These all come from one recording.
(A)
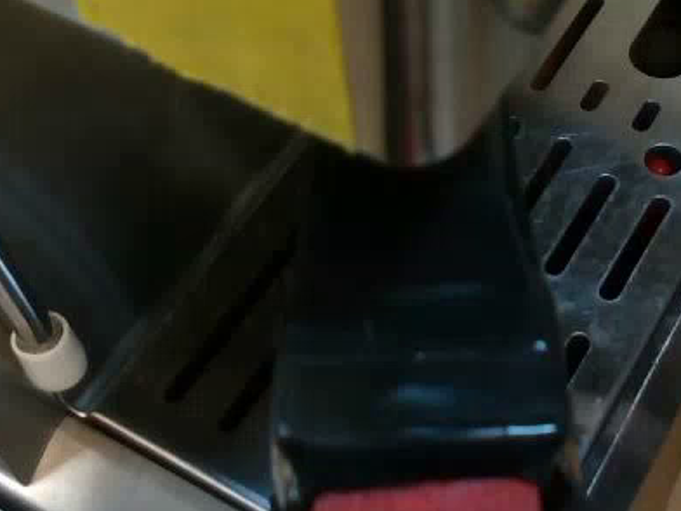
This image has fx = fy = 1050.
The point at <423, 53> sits 7.3 cm from the camera.
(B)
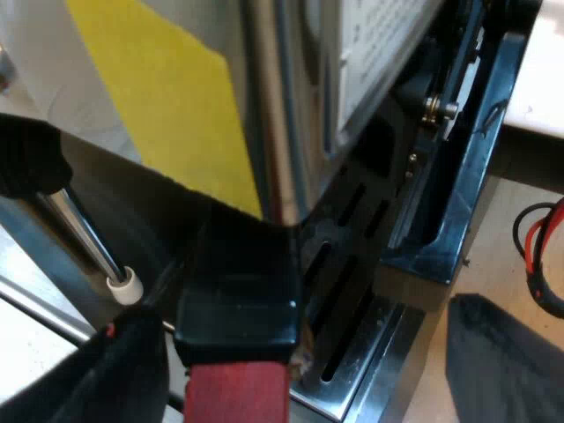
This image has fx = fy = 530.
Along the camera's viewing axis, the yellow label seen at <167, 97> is 8.1 cm out.
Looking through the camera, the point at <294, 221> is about 9.0 cm away.
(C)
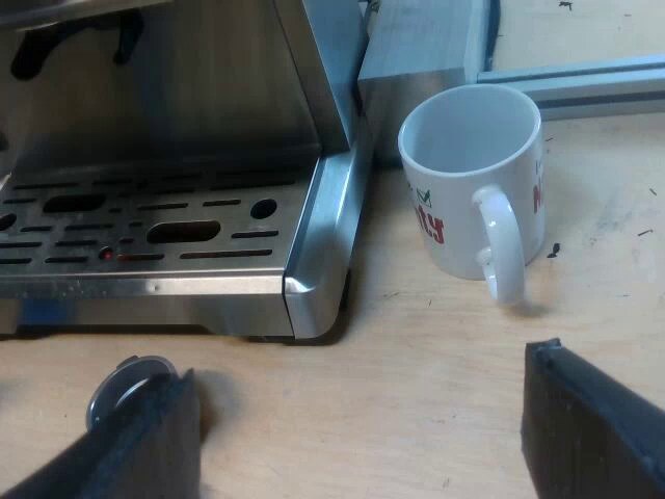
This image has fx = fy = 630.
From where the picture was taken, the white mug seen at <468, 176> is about 34.3 cm away.
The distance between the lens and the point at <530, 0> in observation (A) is 7.4 cm.
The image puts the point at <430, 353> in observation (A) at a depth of 8.9 cm.
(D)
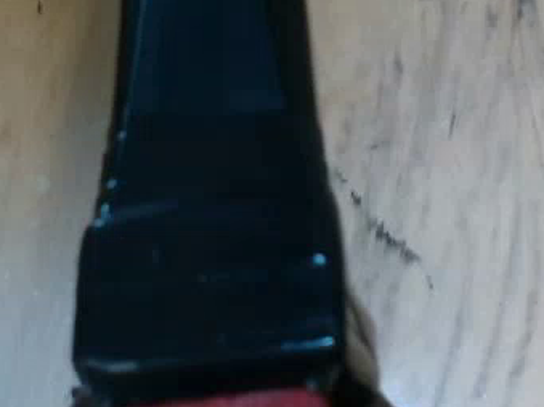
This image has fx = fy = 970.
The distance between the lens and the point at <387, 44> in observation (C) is 47.6 cm.
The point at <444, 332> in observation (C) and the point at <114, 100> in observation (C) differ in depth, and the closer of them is the point at <444, 332> in observation (C).
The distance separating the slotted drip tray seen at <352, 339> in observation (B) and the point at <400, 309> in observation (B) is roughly 2.9 cm.
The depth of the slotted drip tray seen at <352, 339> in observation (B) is 25.1 cm.
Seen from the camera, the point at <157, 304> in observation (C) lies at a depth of 41.4 cm.
